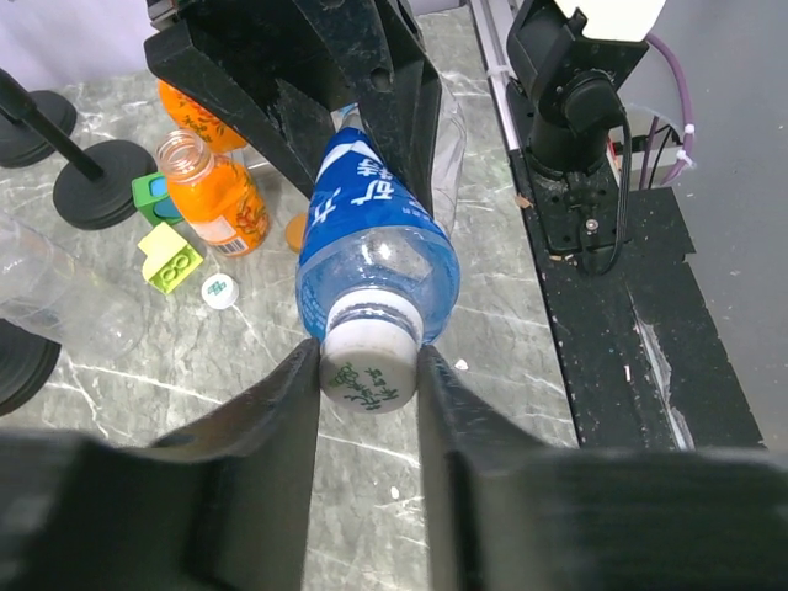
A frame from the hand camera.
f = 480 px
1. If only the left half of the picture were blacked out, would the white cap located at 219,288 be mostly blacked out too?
Yes.
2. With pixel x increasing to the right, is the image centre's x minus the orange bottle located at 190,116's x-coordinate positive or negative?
Positive.
